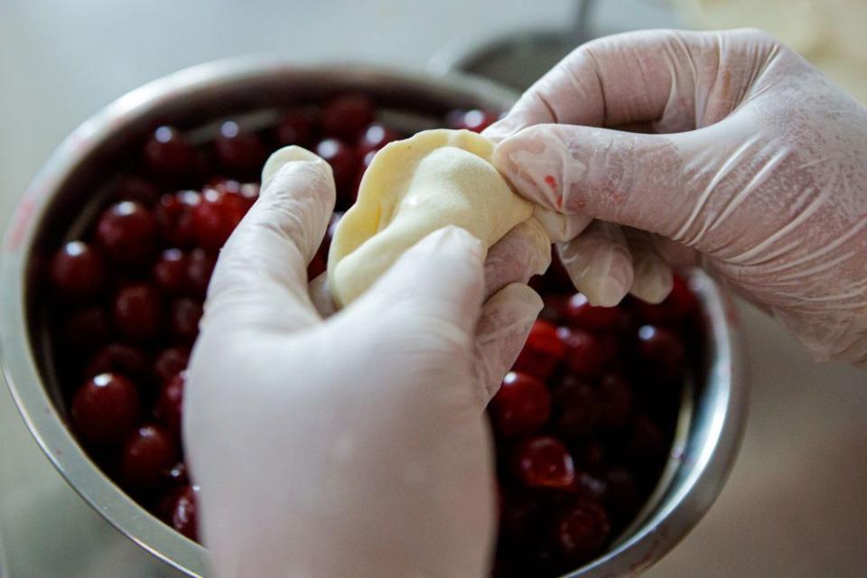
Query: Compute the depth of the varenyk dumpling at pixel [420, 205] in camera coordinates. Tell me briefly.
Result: Around 317 millimetres.
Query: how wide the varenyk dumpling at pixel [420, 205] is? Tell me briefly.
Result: roughly 51 millimetres
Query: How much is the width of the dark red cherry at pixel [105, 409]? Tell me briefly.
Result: Approximately 20 millimetres.
